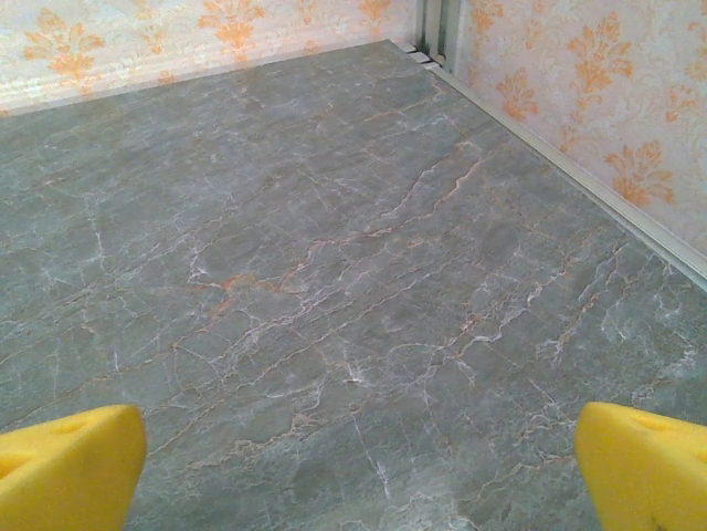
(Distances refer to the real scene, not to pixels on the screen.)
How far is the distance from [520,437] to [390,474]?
50 millimetres

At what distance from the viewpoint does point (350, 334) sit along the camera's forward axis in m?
0.193

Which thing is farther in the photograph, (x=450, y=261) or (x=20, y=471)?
(x=450, y=261)

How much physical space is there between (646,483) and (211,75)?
1.386ft

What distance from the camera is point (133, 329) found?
0.200 meters

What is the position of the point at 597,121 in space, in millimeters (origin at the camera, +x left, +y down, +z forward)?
(-183, -107, 327)

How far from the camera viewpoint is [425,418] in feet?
0.542

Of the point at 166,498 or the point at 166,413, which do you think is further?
the point at 166,413

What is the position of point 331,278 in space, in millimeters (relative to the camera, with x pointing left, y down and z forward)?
(13, 8, 217)

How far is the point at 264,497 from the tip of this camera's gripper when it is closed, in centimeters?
7.9

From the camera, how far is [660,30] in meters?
0.260

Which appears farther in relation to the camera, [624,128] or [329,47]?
[329,47]

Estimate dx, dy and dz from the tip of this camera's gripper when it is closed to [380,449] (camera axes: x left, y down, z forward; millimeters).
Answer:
(-8, 34, 65)

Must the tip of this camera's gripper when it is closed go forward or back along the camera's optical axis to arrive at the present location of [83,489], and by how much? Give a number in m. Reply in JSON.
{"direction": "back", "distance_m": 0.019}

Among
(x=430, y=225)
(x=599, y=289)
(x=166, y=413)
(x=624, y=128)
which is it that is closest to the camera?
(x=166, y=413)

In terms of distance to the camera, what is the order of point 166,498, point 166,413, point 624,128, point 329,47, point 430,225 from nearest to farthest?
point 166,498 → point 166,413 → point 430,225 → point 624,128 → point 329,47

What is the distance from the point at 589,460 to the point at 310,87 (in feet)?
1.134

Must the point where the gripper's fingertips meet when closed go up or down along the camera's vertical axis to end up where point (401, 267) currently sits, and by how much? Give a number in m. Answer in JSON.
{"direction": "up", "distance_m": 0.033}

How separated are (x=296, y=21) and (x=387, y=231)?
0.289 meters

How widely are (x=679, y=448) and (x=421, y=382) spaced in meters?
0.111

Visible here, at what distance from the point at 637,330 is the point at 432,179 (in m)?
0.138

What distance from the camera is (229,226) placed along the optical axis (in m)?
0.247

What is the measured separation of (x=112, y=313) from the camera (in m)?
0.207

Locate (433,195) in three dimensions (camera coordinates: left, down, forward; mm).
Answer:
(-45, -40, 258)

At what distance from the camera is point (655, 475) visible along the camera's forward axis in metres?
0.070

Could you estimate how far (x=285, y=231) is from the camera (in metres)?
0.242

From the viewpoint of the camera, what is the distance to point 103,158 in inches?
11.92
